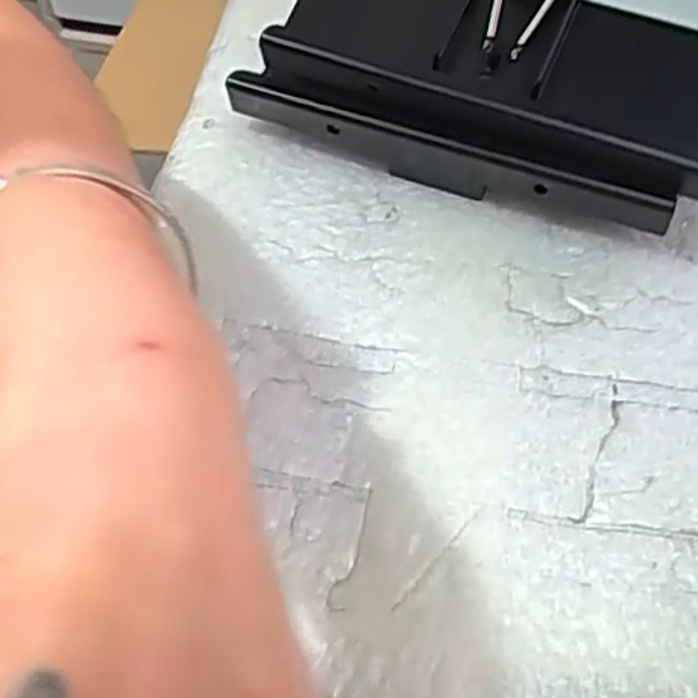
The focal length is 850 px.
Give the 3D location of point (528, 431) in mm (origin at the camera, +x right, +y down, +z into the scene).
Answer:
(56, 26, 267)

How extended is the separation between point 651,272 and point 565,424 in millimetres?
69

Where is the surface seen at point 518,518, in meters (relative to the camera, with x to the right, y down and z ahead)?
(0.050, 0.050, 0.252)

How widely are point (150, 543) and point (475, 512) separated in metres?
0.140

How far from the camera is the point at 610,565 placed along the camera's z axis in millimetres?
243

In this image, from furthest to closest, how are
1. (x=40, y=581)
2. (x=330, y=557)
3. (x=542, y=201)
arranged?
(x=542, y=201) > (x=330, y=557) > (x=40, y=581)

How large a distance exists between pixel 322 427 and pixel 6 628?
15.8cm

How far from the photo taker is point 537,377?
0.912 feet

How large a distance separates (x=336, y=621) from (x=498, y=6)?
0.230 metres

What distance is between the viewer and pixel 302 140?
1.092 feet

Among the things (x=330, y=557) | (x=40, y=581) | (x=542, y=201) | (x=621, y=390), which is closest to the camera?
(x=40, y=581)

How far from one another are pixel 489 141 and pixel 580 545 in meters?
0.136

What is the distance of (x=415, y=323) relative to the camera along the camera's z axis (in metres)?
0.291

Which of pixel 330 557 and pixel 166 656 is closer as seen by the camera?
pixel 166 656

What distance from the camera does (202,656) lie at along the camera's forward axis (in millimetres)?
129

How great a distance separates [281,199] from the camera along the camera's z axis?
320 mm

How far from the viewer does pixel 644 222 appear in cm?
29.0

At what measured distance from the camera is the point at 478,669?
0.229 meters

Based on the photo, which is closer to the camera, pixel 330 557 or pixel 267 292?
pixel 330 557

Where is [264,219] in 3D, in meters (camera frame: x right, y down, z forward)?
(-0.031, -0.048, 0.313)

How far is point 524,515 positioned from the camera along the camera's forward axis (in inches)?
9.93

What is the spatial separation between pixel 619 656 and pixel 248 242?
0.596ft

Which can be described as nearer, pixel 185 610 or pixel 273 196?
pixel 185 610
